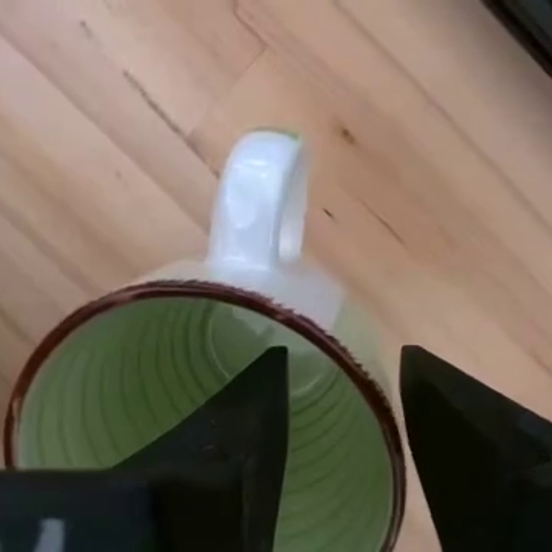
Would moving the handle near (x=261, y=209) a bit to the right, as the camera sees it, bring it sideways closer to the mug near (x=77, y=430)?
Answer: No.
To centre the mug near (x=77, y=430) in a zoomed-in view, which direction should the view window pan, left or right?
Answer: Left.
